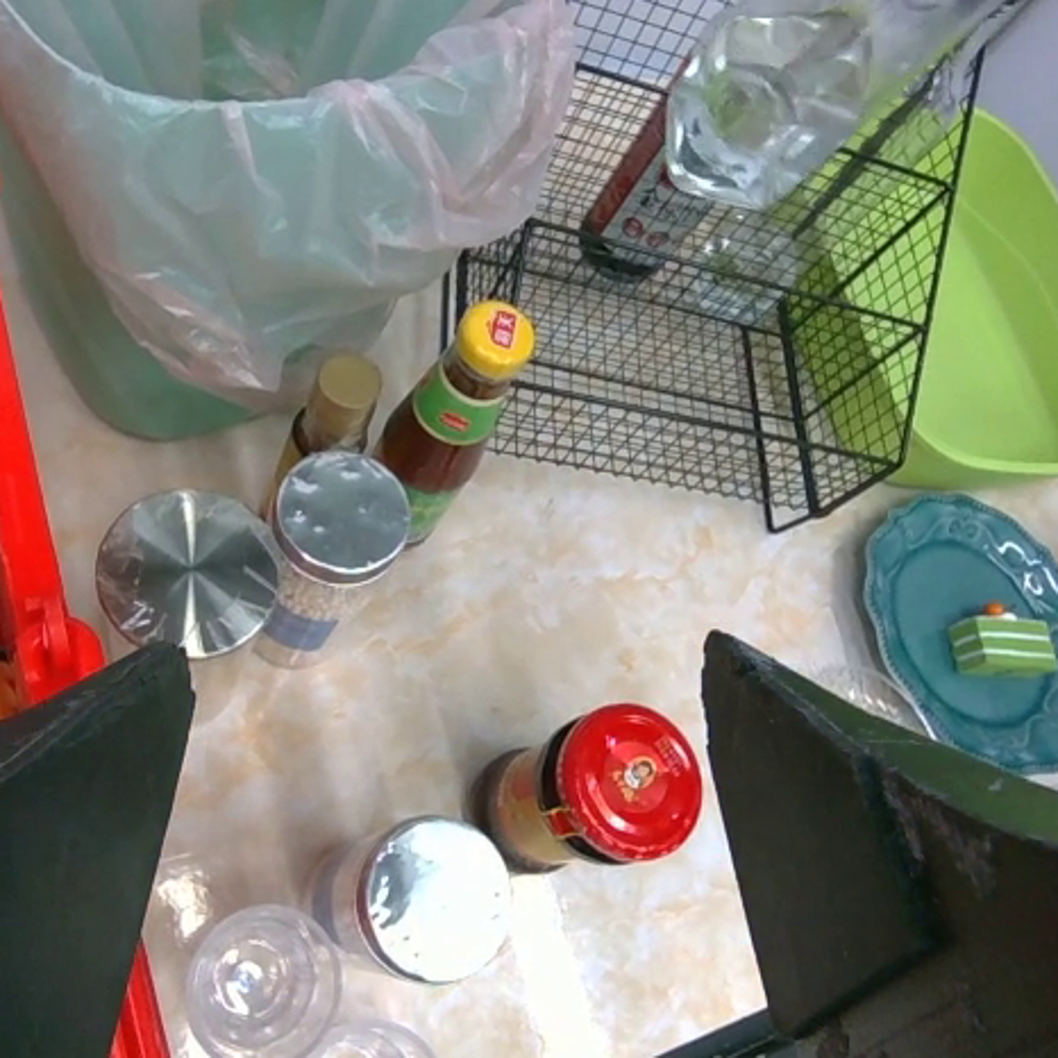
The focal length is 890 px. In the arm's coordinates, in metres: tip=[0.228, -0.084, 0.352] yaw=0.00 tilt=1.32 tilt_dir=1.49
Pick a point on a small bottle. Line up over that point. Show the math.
Small bottle: at (441, 425)
Going straight down, the gripper lands at: (252, 861)
Offset right in the picture: about 0.057 m
Offset up in the picture: about 0.181 m
Picture right, in the arm's axes = (cos(yaw), sin(yaw)) = (cos(0.00), sin(0.00)) = (1.000, 0.000)
Picture up, in the arm's axes = (-sin(yaw), cos(yaw)) = (0.000, 1.000)
Move = offset right * picture right + offset up * picture up = 0.057 * (1.000, 0.000) + 0.181 * (0.000, 1.000) = (0.057, 0.181) m
Goal = tip + move = (0.228, -0.084) + (0.057, 0.181) = (0.285, 0.097) m
Distance to move = sqrt(0.057^2 + 0.181^2) = 0.190 m
Lined up before the move (within 0.02 m)? 0.190 >= 0.02, so no
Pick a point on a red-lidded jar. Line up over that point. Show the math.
Red-lidded jar: at (609, 793)
Going straight down, the gripper lands at: (252, 861)
Offset right in the picture: about 0.132 m
Offset up in the picture: about 0.019 m
Picture right, in the arm's axes = (cos(yaw), sin(yaw)) = (cos(0.00), sin(0.00)) = (1.000, 0.000)
Picture up, in the arm's axes = (-sin(yaw), cos(yaw)) = (0.000, 1.000)
Move = offset right * picture right + offset up * picture up = 0.132 * (1.000, 0.000) + 0.019 * (0.000, 1.000) = (0.132, 0.019) m
Goal = tip + move = (0.228, -0.084) + (0.132, 0.019) = (0.360, -0.065) m
Distance to move = sqrt(0.132^2 + 0.019^2) = 0.133 m
Lined up before the move (within 0.02 m)? 0.133 >= 0.02, so no
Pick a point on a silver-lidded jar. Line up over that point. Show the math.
Silver-lidded jar: at (412, 897)
Going straight down, the gripper lands at: (252, 861)
Offset right in the picture: about 0.045 m
Offset up in the picture: about -0.025 m
Picture right, in the arm's axes = (cos(yaw), sin(yaw)) = (cos(0.00), sin(0.00)) = (1.000, 0.000)
Picture up, in the arm's axes = (-sin(yaw), cos(yaw)) = (0.000, 1.000)
Move = offset right * picture right + offset up * picture up = 0.045 * (1.000, 0.000) + (-0.025) * (0.000, 1.000) = (0.045, -0.025) m
Goal = tip + move = (0.228, -0.084) + (0.045, -0.025) = (0.273, -0.109) m
Distance to move = sqrt(0.045^2 + (-0.025)^2) = 0.051 m
Lined up before the move (within 0.02 m)? 0.051 >= 0.02, so no
